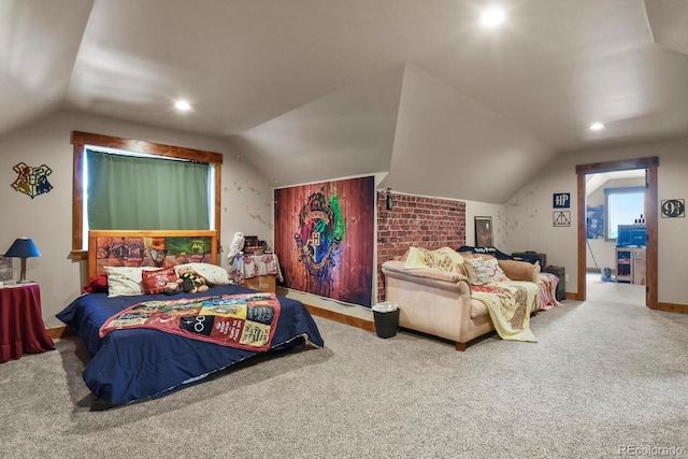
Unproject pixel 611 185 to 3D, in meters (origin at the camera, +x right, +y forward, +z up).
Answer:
(6.75, 8.84, 1.11)

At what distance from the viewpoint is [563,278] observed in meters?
5.76

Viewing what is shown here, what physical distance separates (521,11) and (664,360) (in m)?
3.18

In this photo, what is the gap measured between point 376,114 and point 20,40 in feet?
8.35

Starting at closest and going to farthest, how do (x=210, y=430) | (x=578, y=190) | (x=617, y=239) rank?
(x=210, y=430) < (x=578, y=190) < (x=617, y=239)

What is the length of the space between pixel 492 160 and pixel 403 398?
12.3 ft

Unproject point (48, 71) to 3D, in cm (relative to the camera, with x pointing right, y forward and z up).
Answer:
(-222, 263, 119)

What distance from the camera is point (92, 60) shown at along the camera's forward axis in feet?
8.83

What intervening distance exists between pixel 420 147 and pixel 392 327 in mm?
2001

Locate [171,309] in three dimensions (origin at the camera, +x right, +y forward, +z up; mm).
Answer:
(-1492, 3021, -688)

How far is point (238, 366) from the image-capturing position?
302 centimetres

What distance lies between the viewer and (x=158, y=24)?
7.20 ft

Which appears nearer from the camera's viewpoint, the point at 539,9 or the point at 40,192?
the point at 539,9

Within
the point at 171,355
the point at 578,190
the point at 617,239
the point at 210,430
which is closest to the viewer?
the point at 210,430

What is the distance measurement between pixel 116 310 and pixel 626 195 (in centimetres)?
1078

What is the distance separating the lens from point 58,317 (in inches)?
136

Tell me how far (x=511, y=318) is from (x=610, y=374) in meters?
1.14

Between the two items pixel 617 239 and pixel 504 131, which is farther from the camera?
pixel 617 239

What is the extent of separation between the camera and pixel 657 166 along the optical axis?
506 centimetres

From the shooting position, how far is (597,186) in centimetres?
898

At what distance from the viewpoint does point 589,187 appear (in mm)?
8883

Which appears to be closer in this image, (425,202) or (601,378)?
(601,378)

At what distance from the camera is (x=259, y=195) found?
545 cm
